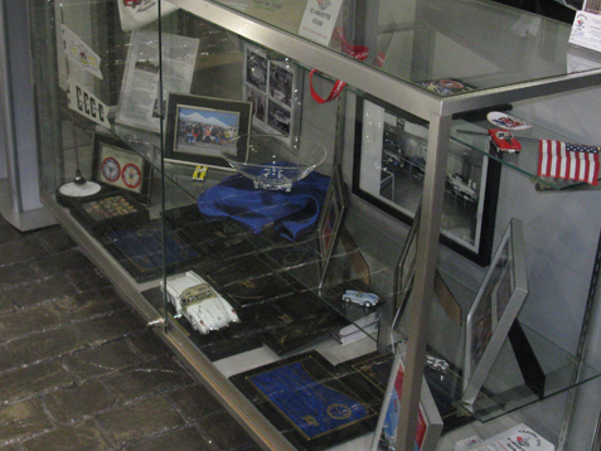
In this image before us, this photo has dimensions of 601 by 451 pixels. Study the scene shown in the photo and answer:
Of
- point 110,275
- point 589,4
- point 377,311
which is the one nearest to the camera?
point 589,4

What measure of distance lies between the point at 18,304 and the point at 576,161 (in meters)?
2.16

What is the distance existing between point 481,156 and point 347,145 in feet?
2.14

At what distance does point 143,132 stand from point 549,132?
4.70ft

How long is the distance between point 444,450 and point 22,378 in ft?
4.54

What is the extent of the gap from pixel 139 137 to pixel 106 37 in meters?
0.36

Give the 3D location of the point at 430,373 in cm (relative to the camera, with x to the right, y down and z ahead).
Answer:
(27, 31, 182)

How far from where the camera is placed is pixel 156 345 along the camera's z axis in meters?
2.93

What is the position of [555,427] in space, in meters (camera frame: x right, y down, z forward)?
(0.64, 0.51, 2.20)

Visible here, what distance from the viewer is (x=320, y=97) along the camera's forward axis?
223cm

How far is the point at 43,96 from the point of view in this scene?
3.40 m

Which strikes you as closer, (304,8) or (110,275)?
(304,8)

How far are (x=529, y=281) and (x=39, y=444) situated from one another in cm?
144

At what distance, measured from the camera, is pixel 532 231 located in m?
2.06

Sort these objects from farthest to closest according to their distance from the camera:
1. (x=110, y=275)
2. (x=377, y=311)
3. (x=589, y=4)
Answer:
(x=110, y=275)
(x=377, y=311)
(x=589, y=4)

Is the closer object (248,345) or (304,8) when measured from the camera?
(304,8)

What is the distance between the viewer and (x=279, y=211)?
253 cm

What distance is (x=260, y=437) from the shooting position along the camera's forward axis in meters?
2.25

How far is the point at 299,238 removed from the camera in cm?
247

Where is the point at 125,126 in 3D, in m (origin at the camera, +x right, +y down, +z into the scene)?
(-0.60, -0.34, 2.91)

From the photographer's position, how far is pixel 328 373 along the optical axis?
7.66 feet

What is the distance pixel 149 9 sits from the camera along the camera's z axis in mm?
2477

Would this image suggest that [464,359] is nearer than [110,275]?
Yes
